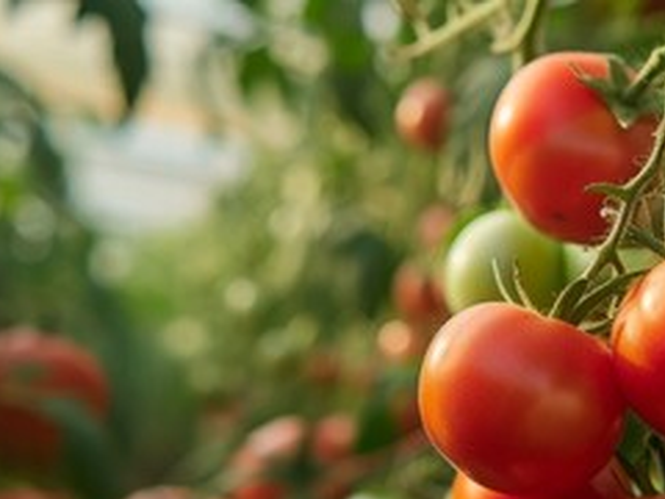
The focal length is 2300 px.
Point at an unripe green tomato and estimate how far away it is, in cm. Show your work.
Position in the image: (505, 259)
Edges: (444, 267), (563, 256)
Size in pixels = √((563 − 444)² + (267 − 256)²) = 120 px
Physical size ≈ 4.3 cm
Depth = focal length × physical size ÷ size in pixels = 2300 × 4.3 ÷ 120 = 82.4 cm
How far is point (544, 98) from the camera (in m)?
0.750
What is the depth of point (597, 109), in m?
0.750
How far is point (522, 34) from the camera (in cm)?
81.5
